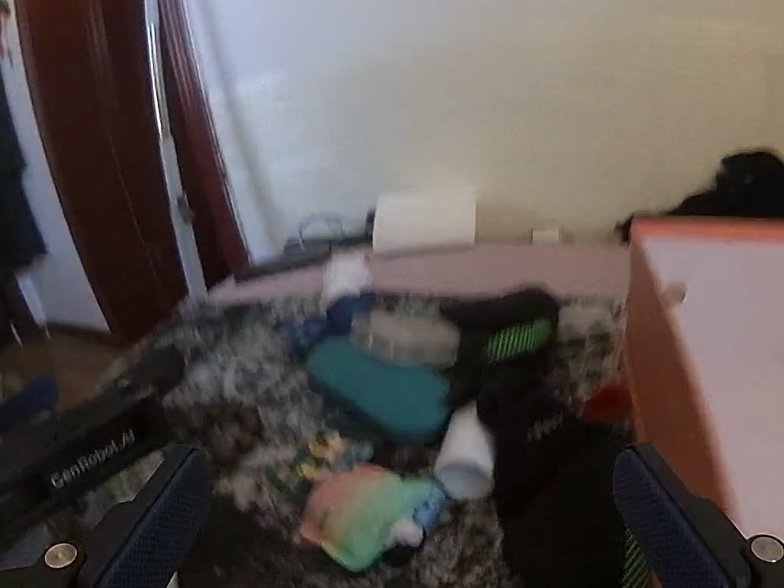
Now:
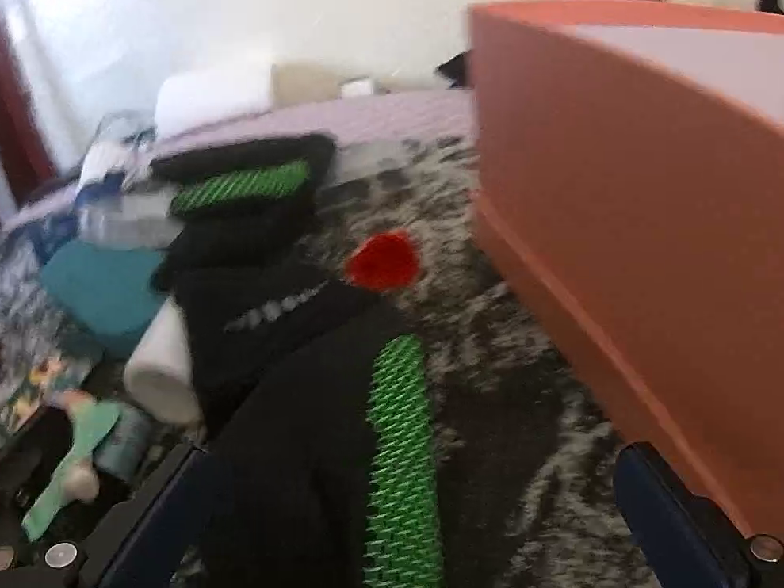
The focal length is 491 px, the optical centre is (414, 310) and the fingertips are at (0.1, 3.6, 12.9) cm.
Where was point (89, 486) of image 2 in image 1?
[417, 536]
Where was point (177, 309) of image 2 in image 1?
[479, 423]
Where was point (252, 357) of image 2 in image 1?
[536, 465]
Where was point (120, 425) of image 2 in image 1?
[430, 497]
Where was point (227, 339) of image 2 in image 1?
[518, 449]
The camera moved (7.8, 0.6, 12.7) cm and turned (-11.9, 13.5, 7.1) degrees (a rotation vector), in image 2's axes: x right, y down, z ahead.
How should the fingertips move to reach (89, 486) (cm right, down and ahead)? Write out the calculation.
In image 1: (417, 536)
Lens distortion: too large to triangulate
Estimated depth ~ 15.7 cm
Right of the camera ~ -13.1 cm
Down from the camera ~ 7.1 cm
From the fingertips = (right, down, depth) - fingertips = (-13.1, 7.1, 15.7) - (0.1, 3.6, 12.9) = (-13.2, 3.5, 2.8) cm
Is that point where the fingertips would close? no
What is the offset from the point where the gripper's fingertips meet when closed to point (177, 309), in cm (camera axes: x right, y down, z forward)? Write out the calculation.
In image 1: (479, 423)
Lens distortion: too large to triangulate
Estimated depth ~ 20.2 cm
Right of the camera ~ -10.6 cm
Down from the camera ~ -0.1 cm
From the fingertips = (right, down, depth) - fingertips = (-10.6, -0.1, 20.2) - (0.1, 3.6, 12.9) = (-10.7, -3.7, 7.3) cm
Is that point where the fingertips would close? no
